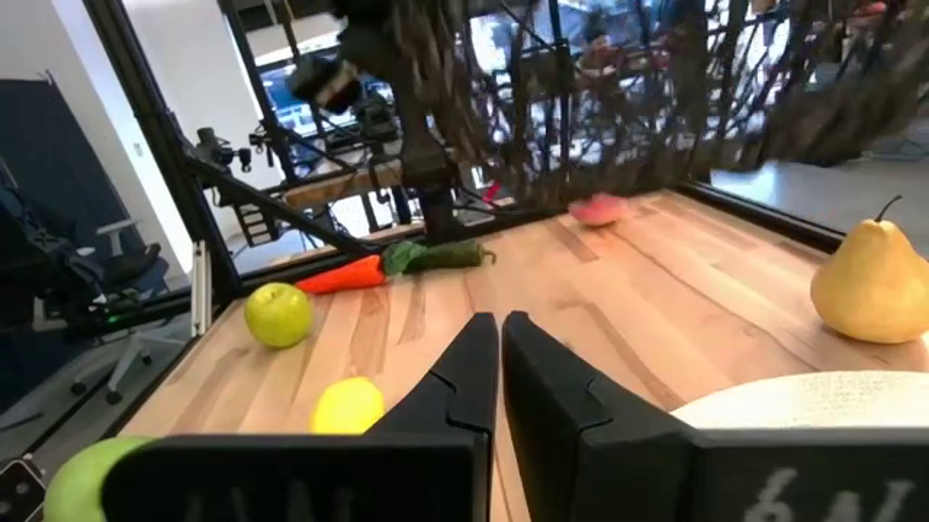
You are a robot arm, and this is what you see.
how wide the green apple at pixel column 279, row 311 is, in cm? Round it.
7 centimeters

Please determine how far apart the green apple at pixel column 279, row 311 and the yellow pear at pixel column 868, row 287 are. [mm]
541 millimeters

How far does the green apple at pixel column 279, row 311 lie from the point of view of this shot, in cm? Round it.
55 centimeters

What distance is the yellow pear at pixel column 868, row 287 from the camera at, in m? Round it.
0.33 meters

